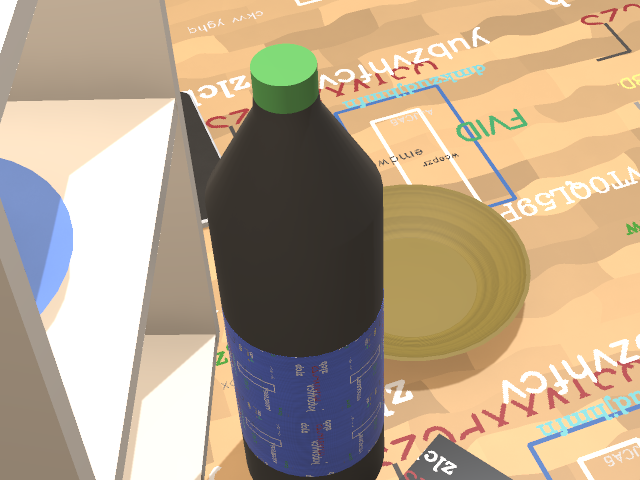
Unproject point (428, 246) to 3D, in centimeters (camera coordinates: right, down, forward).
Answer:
(7.9, 0.5, 86.3)

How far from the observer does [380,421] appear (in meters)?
0.70

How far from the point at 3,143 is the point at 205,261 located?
0.560 feet

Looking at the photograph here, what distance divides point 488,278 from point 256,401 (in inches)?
9.62

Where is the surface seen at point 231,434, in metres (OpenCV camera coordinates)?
(-0.057, 0.126, 0.764)

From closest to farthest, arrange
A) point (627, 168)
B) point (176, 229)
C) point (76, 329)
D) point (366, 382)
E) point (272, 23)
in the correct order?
point (76, 329)
point (366, 382)
point (176, 229)
point (627, 168)
point (272, 23)

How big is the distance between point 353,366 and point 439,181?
0.31m

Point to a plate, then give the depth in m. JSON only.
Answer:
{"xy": [447, 272], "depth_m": 0.845}

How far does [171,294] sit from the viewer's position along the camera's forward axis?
0.77 m

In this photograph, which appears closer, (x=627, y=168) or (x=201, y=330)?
(x=201, y=330)

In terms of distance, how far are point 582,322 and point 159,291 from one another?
28.9 centimetres

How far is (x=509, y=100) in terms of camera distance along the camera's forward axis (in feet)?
3.20

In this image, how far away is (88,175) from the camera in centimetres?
61.2

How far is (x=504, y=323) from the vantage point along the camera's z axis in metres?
0.79

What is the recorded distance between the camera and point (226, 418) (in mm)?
772

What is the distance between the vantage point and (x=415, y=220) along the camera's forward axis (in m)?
0.87

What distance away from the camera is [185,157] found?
2.242ft

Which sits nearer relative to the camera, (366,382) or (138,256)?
(138,256)
